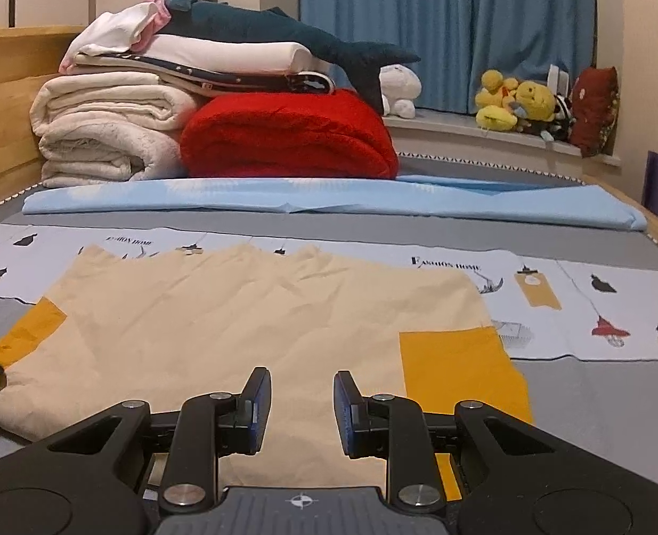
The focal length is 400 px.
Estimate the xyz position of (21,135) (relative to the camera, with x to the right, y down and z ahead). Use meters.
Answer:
(-1.065, -0.483, 1.035)

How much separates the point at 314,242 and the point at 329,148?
1.113ft

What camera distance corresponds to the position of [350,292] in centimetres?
45.7

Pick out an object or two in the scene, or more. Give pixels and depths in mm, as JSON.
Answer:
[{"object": "cream shirt", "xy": [253, 311], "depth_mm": 399}, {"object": "red blanket", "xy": [287, 136], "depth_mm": 975}]

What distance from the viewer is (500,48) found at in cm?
182.0

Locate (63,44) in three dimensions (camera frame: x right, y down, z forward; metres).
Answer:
(-1.041, -0.918, 1.155)

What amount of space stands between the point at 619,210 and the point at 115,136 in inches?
58.07

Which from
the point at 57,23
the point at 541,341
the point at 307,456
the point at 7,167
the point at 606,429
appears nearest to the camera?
the point at 307,456

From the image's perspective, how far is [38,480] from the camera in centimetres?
4.7

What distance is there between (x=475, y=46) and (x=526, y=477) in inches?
90.02

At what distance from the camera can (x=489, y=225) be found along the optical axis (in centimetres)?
87.6

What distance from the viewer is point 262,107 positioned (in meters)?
0.958

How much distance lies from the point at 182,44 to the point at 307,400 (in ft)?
3.837

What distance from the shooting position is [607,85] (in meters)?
1.161

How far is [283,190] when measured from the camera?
0.963 meters

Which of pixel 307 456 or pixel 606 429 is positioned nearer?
pixel 307 456

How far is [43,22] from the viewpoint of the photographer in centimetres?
108.0

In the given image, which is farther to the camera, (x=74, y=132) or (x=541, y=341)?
(x=74, y=132)
